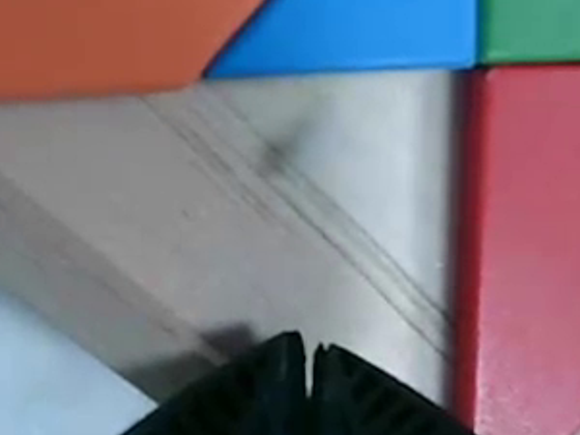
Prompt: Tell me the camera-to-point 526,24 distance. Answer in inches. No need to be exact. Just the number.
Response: 5

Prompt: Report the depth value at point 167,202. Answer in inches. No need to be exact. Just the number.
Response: 5

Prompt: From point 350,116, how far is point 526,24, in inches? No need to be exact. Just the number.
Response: 1

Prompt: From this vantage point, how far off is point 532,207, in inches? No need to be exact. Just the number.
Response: 5

